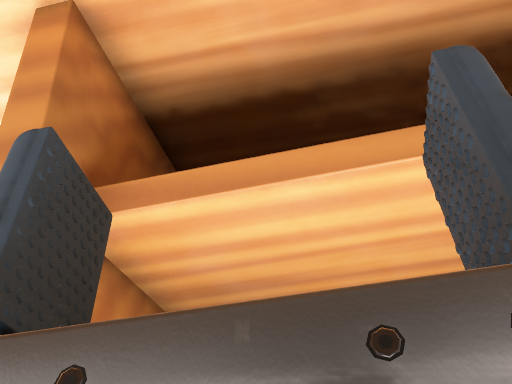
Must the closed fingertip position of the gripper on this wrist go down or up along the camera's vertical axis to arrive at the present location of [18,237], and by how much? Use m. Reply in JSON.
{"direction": "down", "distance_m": 0.023}

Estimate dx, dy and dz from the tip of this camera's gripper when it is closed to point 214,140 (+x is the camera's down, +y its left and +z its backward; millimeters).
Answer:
(-56, 54, -510)

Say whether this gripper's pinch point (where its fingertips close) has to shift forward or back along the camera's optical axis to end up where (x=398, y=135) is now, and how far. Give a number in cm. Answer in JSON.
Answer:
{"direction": "forward", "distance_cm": 22.2}

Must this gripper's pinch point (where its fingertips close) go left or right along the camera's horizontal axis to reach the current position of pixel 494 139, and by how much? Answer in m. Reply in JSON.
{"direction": "right", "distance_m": 0.047}

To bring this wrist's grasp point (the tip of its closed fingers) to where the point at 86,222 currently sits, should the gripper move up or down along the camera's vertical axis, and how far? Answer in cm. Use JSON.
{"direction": "down", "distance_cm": 2.1}

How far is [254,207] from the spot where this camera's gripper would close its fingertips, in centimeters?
24.7

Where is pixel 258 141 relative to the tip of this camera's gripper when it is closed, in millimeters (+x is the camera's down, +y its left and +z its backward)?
(-56, -6, -519)

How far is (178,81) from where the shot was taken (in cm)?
55.1

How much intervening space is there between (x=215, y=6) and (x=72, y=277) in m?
0.410

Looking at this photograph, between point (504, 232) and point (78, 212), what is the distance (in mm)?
102

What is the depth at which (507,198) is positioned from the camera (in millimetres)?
81

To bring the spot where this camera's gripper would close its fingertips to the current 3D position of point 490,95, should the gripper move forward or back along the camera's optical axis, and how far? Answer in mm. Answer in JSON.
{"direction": "back", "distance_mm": 35}

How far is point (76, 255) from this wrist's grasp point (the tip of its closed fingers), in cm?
5.4

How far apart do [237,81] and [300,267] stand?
23.0 centimetres

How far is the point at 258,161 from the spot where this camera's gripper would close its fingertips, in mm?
236

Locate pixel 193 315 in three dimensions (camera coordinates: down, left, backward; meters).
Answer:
(0.018, 0.009, -0.069)

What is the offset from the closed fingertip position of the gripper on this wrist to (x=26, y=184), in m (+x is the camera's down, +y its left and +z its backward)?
(0.011, 0.050, 0.022)

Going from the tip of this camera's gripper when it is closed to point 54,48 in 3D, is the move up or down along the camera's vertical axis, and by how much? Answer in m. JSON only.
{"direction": "up", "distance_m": 0.113}

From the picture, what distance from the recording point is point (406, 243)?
0.448 meters

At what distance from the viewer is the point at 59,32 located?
0.430m
